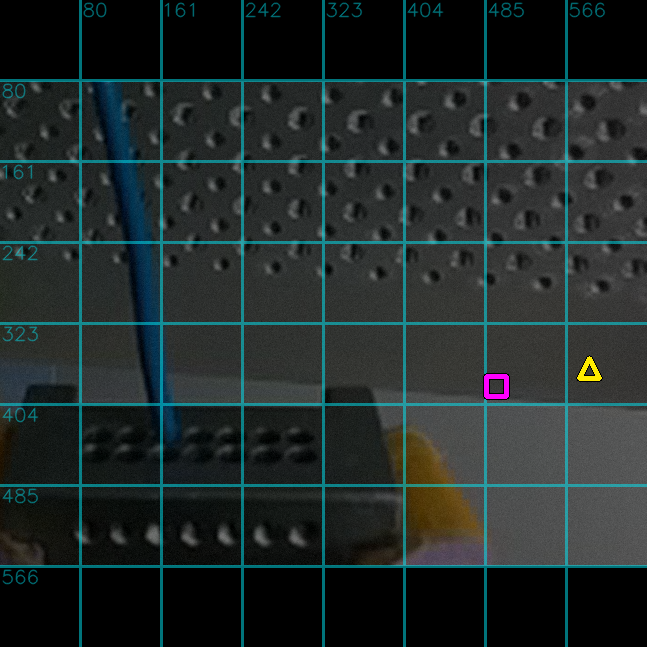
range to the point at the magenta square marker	46.8 cm
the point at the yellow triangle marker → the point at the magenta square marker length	3.6 cm
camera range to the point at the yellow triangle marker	45.8 cm
